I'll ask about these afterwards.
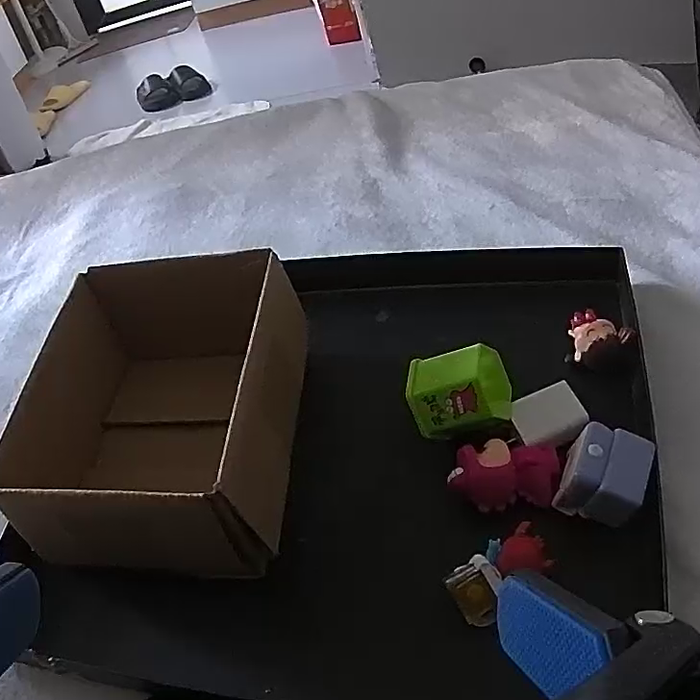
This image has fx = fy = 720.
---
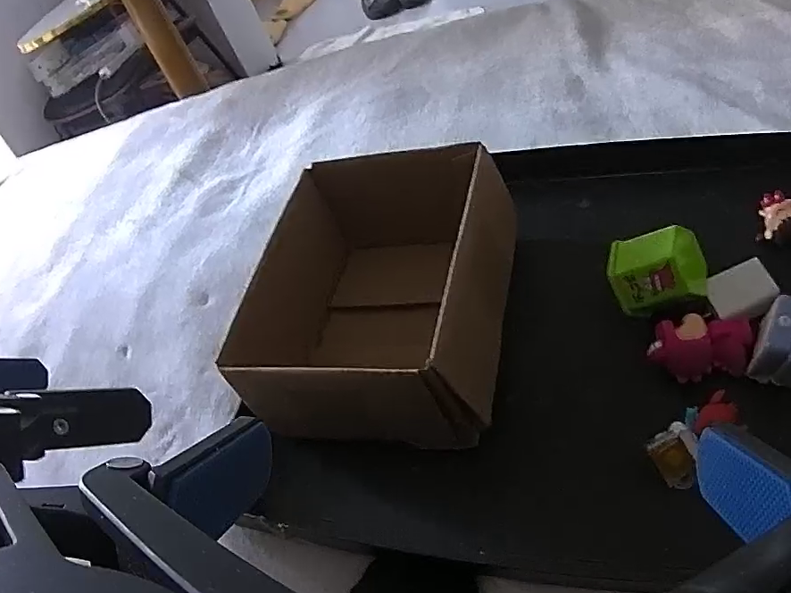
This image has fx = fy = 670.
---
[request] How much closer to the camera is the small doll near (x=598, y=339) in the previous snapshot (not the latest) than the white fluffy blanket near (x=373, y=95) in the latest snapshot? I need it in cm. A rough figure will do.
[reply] 38
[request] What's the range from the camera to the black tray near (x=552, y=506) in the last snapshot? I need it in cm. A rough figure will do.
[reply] 35
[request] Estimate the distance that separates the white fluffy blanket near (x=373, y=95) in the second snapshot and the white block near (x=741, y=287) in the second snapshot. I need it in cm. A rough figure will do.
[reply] 54
